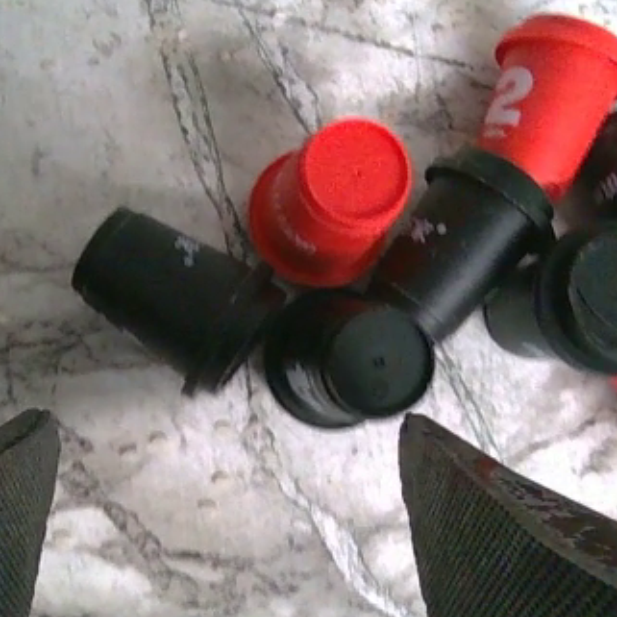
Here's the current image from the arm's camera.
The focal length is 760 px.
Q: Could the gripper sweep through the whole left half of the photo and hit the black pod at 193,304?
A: Yes
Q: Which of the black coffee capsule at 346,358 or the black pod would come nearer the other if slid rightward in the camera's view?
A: The black pod
